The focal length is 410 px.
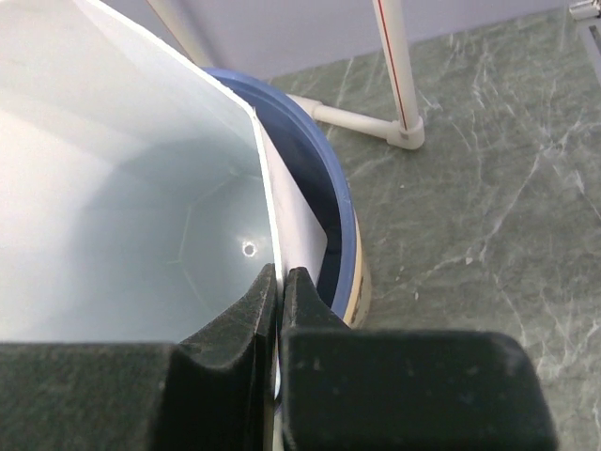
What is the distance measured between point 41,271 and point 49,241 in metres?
0.017

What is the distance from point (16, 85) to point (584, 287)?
0.515 m

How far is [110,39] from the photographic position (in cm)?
16.2

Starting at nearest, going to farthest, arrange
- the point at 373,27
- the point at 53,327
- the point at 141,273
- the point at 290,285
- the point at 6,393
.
the point at 6,393 → the point at 290,285 → the point at 53,327 → the point at 141,273 → the point at 373,27

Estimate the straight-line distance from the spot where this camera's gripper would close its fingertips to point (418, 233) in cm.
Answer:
40.2

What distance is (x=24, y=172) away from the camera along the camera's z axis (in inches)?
8.49

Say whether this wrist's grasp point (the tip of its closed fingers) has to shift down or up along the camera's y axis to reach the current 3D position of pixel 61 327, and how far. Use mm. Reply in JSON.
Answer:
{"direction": "down", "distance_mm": 42}

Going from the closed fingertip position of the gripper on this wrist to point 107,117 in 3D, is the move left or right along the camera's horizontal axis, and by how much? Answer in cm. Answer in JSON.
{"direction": "left", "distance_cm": 9.3}

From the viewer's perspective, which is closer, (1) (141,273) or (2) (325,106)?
(1) (141,273)

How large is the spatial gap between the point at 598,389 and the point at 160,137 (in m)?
0.452

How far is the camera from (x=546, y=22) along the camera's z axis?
59.7cm

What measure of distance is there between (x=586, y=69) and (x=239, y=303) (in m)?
0.638

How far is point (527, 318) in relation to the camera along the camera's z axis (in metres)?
0.436

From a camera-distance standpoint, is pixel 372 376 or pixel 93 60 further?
pixel 93 60

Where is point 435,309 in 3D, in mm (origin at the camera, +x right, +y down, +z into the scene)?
(156, 98, 472)

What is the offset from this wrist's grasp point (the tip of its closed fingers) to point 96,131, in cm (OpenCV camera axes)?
(-10.3, -6.8, 6.4)

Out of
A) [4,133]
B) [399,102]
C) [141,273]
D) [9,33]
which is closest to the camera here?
[9,33]

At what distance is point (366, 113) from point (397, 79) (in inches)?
6.91

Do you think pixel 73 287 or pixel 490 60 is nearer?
pixel 73 287

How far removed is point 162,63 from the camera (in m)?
0.165

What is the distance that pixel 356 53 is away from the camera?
69.5 centimetres

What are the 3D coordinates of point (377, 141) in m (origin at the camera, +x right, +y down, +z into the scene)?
(0.113, -0.124, 0.602)

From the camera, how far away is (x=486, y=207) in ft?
1.655

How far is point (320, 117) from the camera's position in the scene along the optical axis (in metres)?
0.632

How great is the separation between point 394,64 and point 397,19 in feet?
0.173

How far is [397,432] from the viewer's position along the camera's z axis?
29mm

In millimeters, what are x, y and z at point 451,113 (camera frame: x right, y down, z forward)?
(216, -161, 581)
